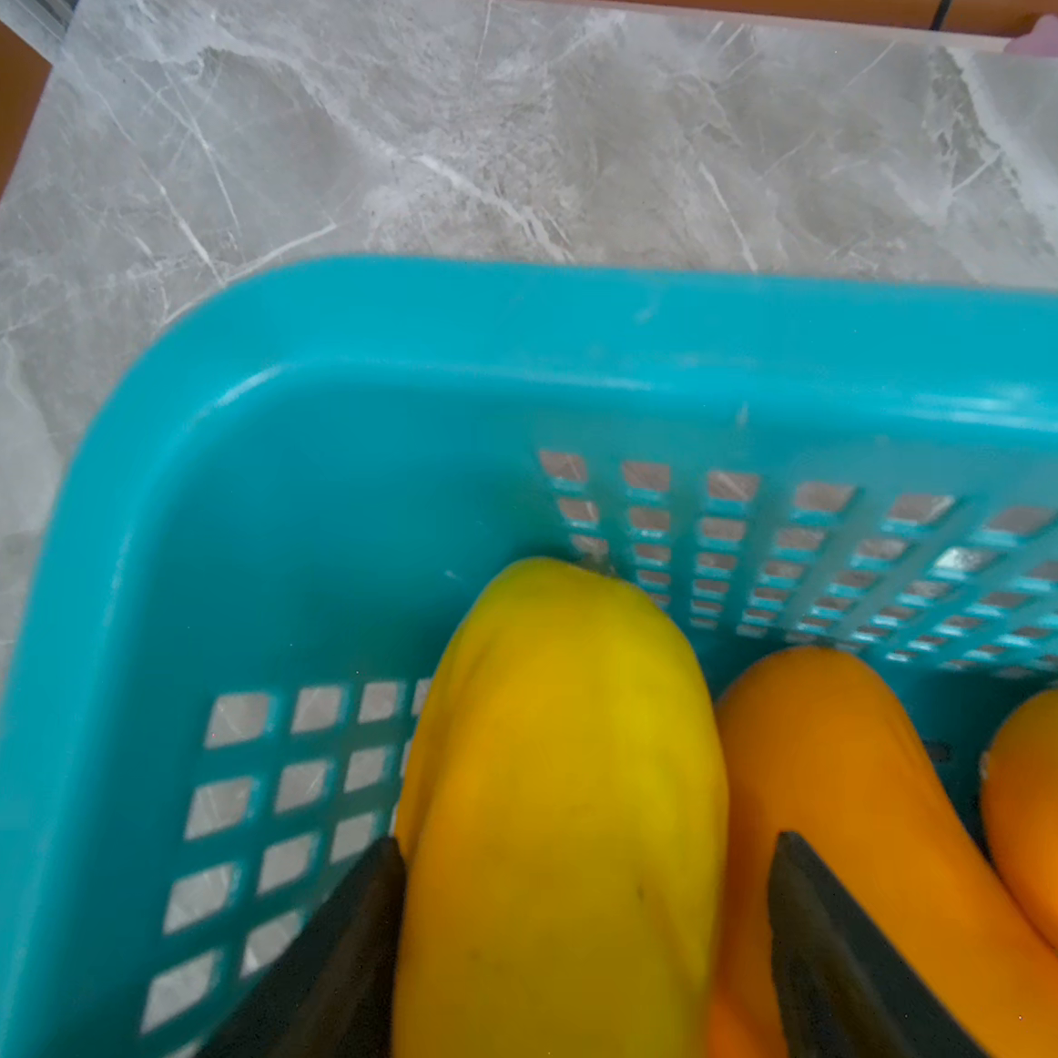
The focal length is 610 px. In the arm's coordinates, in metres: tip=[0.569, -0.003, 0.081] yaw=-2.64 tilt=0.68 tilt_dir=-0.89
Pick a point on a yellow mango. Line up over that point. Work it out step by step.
Yellow mango: pixel (559, 791)
Spot straight below the gripper: (593, 867)
Offset right in the image ≈ 0.001 m
Offset up in the image ≈ 0.016 m
Image right, in the arm's axes = (cos(yaw), sin(yaw)) = (cos(-2.64), sin(-2.64)) = (-0.877, -0.481)
Image up, in the arm's axes = (-sin(yaw), cos(yaw)) = (0.481, -0.877)
Move = offset right · image right + offset up · image up = 0.001 · (-0.877, -0.481) + 0.016 · (0.481, -0.877) = (0.007, -0.015) m
Goal = tip + move = (0.569, -0.003) + (0.007, -0.015) = (0.576, -0.018) m
Length of the move = √(0.007² + (-0.015)²) = 0.017 m
Lined up before moving (within 0.02 m)? 0.017 < 0.02, so yes
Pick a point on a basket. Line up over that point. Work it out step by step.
Basket: pixel (684, 345)
Spot straight below the gripper: (593, 867)
Offset right in the image ≈ 0.016 m
Offset up in the image ≈ 0.057 m
Image right, in the arm's axes = (cos(yaw), sin(yaw)) = (cos(-2.64), sin(-2.64)) = (-0.877, -0.481)
Image up, in the arm's axes = (-sin(yaw), cos(yaw)) = (0.481, -0.877)
Move = offset right · image right + offset up · image up = 0.016 · (-0.877, -0.481) + 0.057 · (0.481, -0.877) = (0.013, -0.058) m
Goal = tip + move = (0.569, -0.003) + (0.013, -0.058) = (0.582, -0.061) m
Length of the move = √(0.013² + (-0.058)²) = 0.059 m
Lined up before moving (within 0.02 m)? 0.059 ≥ 0.02, so no
